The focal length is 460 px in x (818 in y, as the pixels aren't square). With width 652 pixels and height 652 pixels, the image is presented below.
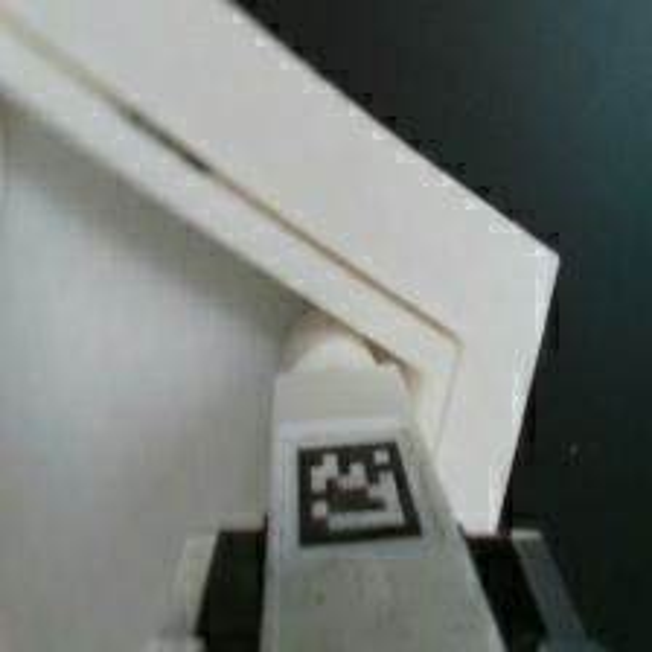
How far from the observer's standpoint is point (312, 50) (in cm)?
13.6

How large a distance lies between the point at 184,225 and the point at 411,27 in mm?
76

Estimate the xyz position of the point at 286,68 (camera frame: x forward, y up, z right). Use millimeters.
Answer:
(109, 34, -10)

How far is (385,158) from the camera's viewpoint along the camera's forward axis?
114mm

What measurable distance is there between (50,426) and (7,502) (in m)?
0.020

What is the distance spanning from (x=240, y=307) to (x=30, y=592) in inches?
3.29

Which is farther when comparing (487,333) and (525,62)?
(525,62)

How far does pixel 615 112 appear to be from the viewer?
0.148 m

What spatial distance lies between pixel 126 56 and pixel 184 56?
0.013 metres

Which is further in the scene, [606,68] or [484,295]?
[606,68]

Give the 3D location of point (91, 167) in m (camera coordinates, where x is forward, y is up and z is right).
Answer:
(0.132, 0.025, -0.069)

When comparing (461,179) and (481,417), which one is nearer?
(481,417)

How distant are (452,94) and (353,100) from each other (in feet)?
0.101

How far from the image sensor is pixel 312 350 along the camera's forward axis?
12.9 centimetres

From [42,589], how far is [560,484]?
0.565ft

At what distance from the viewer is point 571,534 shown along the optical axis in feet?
0.536

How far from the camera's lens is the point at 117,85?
106 millimetres

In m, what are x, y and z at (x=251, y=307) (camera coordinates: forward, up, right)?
(0.141, 0.002, -0.024)

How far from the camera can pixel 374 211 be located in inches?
4.54

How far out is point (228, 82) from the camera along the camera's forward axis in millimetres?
108

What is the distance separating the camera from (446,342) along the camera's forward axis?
0.400 ft
